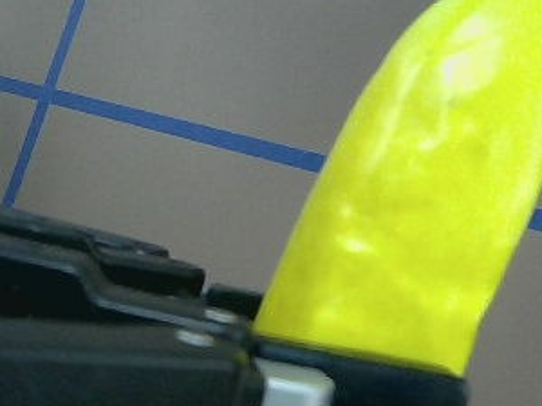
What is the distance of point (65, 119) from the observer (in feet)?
1.708

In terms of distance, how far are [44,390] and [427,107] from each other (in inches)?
3.32

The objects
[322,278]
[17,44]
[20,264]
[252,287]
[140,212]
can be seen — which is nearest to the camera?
[20,264]

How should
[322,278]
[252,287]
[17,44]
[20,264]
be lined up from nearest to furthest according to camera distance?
[20,264]
[322,278]
[252,287]
[17,44]

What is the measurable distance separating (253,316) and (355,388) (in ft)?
0.102

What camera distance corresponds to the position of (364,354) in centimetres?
14.4

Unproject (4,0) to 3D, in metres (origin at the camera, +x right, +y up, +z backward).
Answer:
(-0.186, 0.141, -0.566)

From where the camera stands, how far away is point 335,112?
43.9cm

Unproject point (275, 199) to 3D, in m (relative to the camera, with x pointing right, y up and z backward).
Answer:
(0.002, 0.002, -0.445)

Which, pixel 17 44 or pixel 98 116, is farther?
pixel 17 44

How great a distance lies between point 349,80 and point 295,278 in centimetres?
29.8

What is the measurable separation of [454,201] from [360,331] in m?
0.028

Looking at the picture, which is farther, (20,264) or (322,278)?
(322,278)

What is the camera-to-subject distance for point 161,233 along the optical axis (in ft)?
1.549

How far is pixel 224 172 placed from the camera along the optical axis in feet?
1.516

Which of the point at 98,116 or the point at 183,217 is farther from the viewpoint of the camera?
the point at 98,116

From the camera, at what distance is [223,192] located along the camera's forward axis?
1.509 ft

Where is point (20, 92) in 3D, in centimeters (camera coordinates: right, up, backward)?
(-16.6, 7.3, -54.2)

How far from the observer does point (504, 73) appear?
0.495 feet

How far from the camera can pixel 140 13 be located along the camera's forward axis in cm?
51.1

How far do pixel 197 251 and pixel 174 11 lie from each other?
0.149 metres

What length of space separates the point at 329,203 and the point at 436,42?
35 millimetres

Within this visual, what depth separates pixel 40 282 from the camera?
125 mm
